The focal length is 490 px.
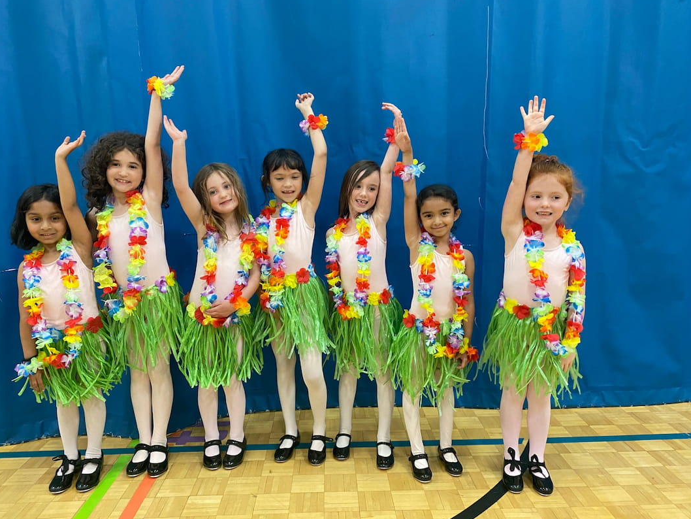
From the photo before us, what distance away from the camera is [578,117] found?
239cm

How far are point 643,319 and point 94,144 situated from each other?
2.81 meters

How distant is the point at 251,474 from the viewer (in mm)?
2090

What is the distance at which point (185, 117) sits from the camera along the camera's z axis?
2.36m

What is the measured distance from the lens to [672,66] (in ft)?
7.83

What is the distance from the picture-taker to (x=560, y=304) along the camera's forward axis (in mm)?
1911

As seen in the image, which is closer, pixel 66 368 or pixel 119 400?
pixel 66 368

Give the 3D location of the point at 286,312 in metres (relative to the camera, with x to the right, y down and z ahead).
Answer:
(-0.25, 0.22, 2.08)

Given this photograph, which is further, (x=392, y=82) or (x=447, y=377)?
(x=392, y=82)

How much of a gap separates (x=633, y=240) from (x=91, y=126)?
269cm

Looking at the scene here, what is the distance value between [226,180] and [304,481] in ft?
4.20

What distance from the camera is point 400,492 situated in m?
1.95

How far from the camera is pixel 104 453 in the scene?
7.49 feet

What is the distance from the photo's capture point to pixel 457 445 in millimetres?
2282

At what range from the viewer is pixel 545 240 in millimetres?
1910

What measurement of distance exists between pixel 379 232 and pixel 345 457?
1.00 m

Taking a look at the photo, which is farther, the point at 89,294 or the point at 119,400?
the point at 119,400

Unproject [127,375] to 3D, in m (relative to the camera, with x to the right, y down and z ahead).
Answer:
(-1.06, 0.57, 2.41)

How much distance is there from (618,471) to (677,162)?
4.98 feet

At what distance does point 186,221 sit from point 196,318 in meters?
0.58

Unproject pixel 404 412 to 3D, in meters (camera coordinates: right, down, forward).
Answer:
(0.25, 0.65, 2.10)
